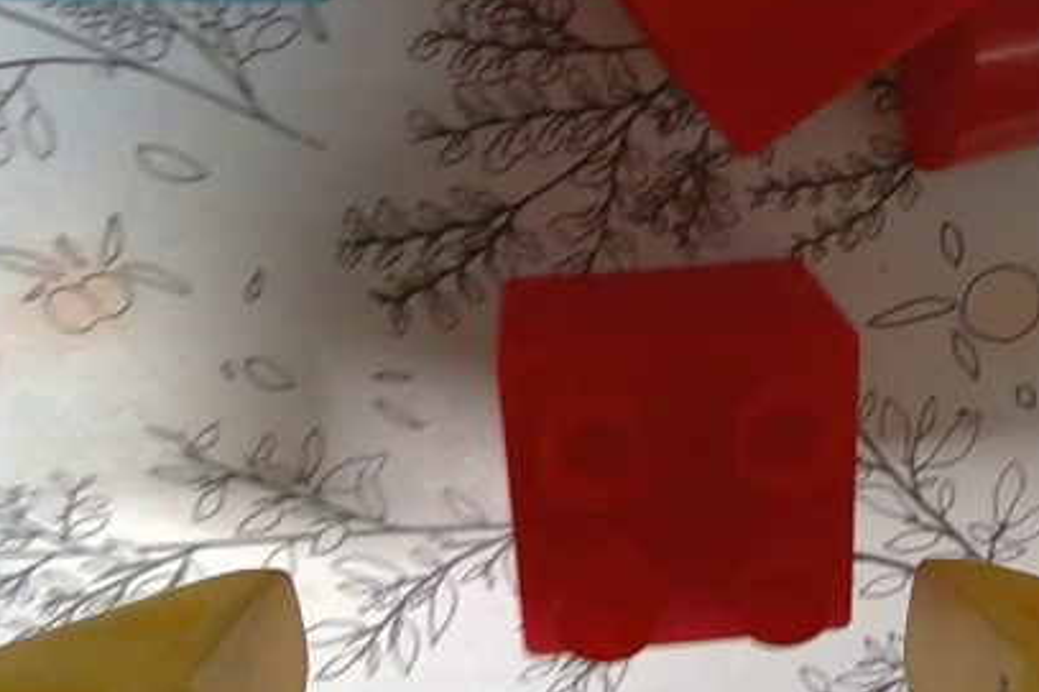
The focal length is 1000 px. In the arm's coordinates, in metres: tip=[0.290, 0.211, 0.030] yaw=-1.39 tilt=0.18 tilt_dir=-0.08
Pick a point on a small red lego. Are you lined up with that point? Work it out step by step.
Small red lego: at (675, 450)
Where the gripper would land: (607, 611)
Gap right in the image ≈ 0.006 m
Gap up in the image ≈ 0.018 m
Image right, in the arm's axes = (cos(yaw), sin(yaw)) = (cos(-1.39), sin(-1.39)) = (0.180, -0.984)
Image up, in the arm's axes = (-sin(yaw), cos(yaw)) = (0.984, 0.180)
Move = gap right × image right + gap up × image up = 0.006 × (0.180, -0.984) + 0.018 × (0.984, 0.180) = (0.019, -0.003) m
Goal = tip + move = (0.290, 0.211) + (0.019, -0.003) = (0.309, 0.208) m
Length of the move = √(0.019² + (-0.003)²) = 0.019 m
Lined up (within 0.02 m)? 0.019 < 0.02, so yes
